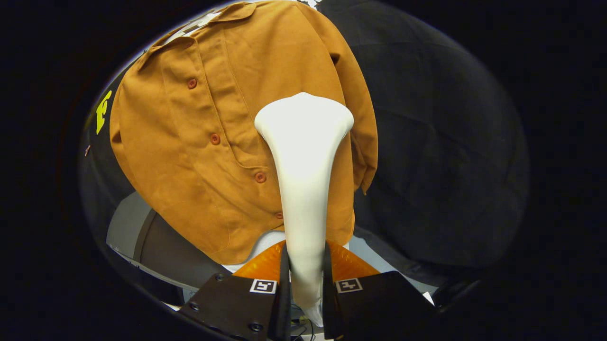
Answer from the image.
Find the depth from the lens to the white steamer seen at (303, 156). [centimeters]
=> 12.5 cm.
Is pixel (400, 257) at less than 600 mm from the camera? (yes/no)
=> No.
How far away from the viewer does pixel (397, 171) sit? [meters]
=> About 0.603 m.
